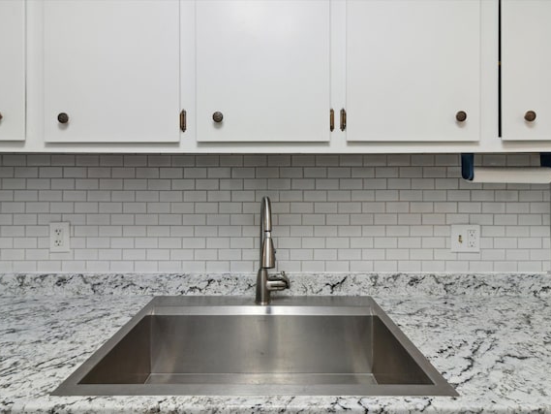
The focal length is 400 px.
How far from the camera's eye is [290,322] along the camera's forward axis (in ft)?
4.33

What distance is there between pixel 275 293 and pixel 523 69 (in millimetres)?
1058

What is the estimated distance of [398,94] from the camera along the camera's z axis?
45.3 inches

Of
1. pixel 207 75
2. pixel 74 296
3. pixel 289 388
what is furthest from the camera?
pixel 74 296

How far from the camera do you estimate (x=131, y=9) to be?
114 cm

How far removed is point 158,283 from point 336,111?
887 mm

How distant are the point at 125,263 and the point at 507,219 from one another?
144cm

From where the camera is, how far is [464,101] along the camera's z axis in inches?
45.4

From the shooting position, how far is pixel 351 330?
4.34 feet

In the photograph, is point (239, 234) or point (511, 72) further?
point (239, 234)

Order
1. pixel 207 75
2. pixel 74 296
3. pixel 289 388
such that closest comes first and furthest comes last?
1. pixel 289 388
2. pixel 207 75
3. pixel 74 296

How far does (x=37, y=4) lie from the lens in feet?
3.74

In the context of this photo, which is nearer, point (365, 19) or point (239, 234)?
point (365, 19)

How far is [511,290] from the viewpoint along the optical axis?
4.83ft

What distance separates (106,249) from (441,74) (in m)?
1.28

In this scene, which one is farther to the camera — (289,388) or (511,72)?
(511,72)

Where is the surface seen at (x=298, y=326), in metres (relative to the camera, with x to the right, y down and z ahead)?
(0.08, 0.40, 1.32)

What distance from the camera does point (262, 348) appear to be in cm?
130

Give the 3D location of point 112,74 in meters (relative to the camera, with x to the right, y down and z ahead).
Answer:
(-0.47, -0.39, 1.14)

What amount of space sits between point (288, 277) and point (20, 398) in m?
0.90

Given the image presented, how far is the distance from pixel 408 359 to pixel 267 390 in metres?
0.39

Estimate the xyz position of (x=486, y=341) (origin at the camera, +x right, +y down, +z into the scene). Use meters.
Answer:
(0.54, 0.34, 1.02)

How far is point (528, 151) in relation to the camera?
118 cm
